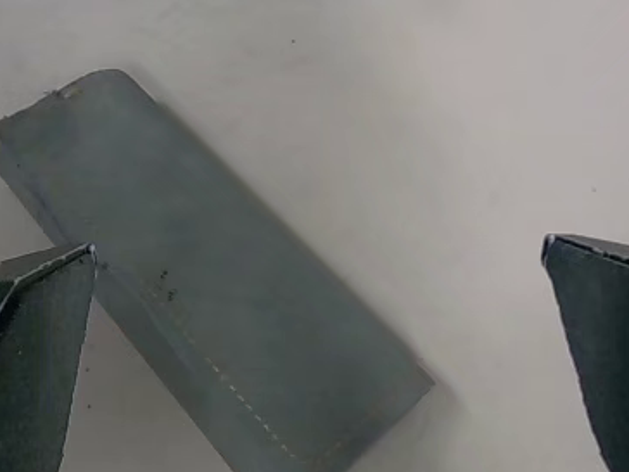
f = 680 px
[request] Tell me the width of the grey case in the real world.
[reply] around 5.5 cm
